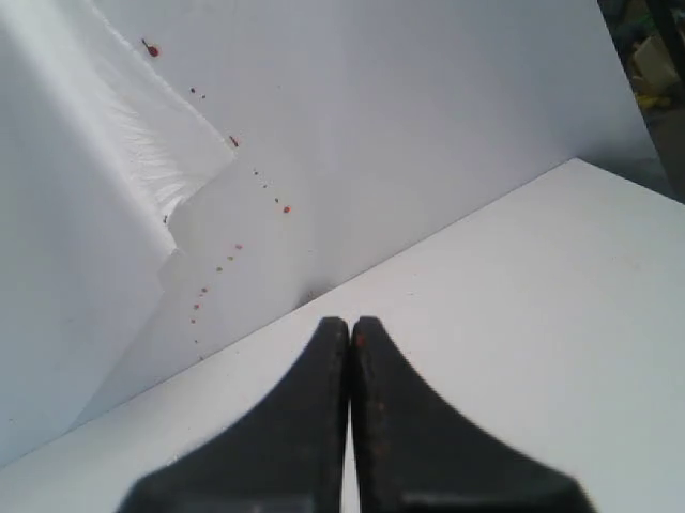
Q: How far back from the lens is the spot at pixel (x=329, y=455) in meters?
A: ~0.063 m
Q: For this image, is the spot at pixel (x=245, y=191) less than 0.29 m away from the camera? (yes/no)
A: no
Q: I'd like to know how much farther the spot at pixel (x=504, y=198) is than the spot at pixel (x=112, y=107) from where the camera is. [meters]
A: ~0.101 m
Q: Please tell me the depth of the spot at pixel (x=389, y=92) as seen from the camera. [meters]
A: ~0.653 m
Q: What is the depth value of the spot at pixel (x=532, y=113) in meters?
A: ~0.673 m
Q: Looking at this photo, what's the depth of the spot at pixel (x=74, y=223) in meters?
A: ~0.660 m
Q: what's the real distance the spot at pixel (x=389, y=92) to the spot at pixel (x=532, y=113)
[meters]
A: ~0.186 m
